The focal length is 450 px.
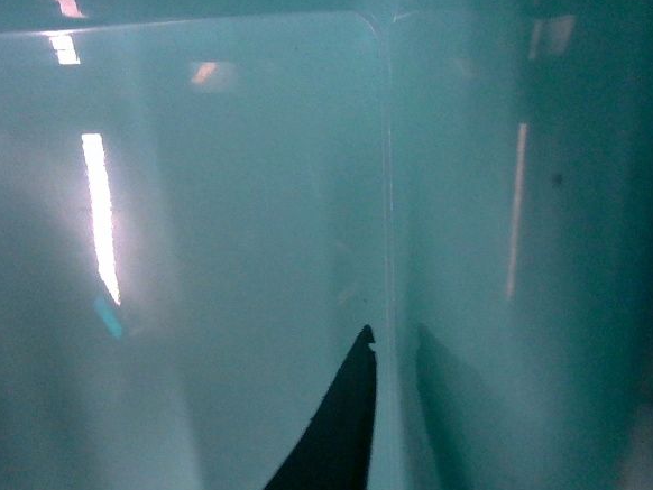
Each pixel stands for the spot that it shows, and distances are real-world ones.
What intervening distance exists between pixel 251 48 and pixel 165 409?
0.371 feet

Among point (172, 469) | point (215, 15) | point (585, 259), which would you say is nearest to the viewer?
point (585, 259)

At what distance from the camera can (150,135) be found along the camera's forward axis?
10.7cm

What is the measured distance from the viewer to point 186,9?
9.7cm

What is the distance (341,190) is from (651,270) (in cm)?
6.6

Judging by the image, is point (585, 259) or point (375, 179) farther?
point (375, 179)

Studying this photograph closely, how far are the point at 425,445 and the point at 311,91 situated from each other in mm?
83

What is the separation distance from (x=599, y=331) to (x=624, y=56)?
0.035 m

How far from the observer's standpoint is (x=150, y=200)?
11.1 cm

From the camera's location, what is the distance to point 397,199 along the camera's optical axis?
4.07 inches

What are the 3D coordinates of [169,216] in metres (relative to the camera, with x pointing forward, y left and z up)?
(0.113, 0.039, 0.007)

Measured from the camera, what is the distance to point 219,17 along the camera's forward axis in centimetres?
9.7

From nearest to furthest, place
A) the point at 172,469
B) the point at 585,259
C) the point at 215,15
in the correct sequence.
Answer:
1. the point at 585,259
2. the point at 215,15
3. the point at 172,469

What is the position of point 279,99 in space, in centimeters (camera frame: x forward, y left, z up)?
(10.2, 1.1, 3.3)

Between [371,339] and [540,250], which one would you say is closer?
[540,250]

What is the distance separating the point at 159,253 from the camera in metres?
0.115

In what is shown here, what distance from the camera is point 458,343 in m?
0.080

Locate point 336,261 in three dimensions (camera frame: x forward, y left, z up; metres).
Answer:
(0.113, -0.002, -0.004)

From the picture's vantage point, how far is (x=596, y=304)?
60 mm

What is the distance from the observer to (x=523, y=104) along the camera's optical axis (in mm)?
62

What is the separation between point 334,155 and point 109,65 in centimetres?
5.4

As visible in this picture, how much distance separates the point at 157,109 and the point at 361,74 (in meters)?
0.048

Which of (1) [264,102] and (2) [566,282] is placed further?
(1) [264,102]
